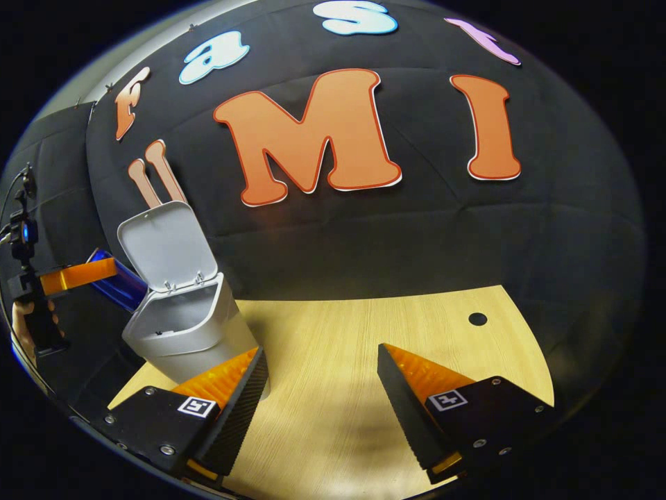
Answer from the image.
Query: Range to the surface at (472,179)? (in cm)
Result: ~38.8 cm
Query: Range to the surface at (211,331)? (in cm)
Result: ~27.4 cm
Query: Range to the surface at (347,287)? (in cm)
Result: ~62.0 cm
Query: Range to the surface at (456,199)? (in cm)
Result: ~42.3 cm
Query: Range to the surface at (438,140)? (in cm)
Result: ~35.4 cm
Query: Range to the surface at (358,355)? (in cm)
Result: ~47.8 cm
